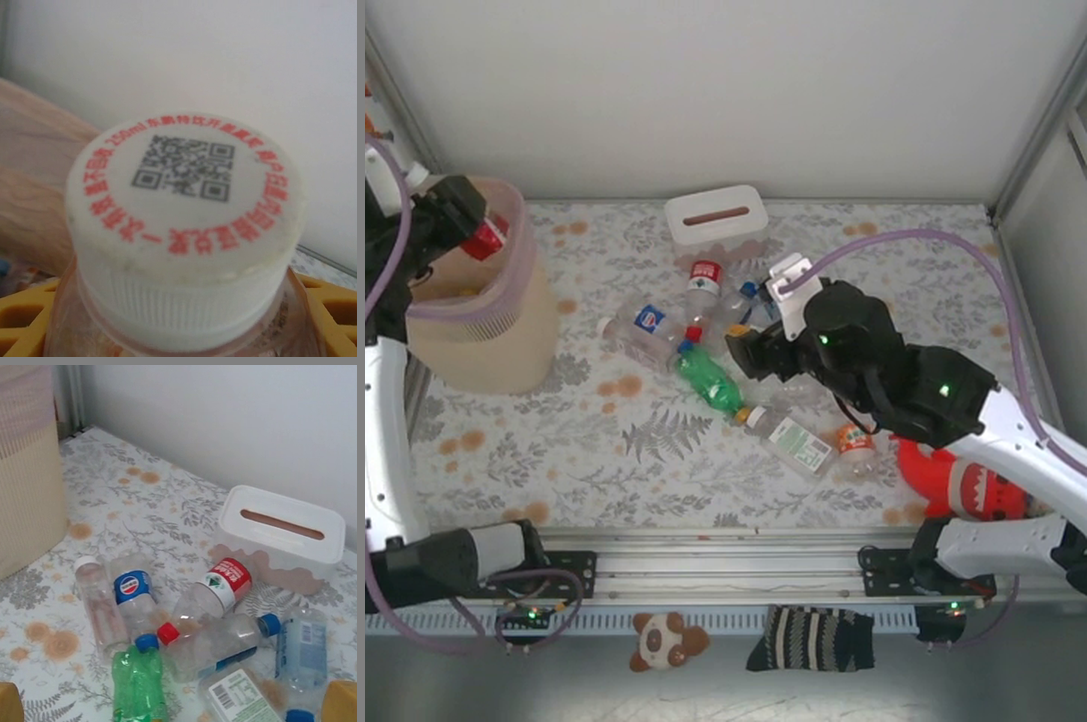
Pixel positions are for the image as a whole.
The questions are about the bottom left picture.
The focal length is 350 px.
[INFO] jaw tips to the bottles at (214, 644) forward along the approach axis: 29.3 centimeters
[INFO] sideways move to the bottles at (214, 644): 5.6 centimeters right
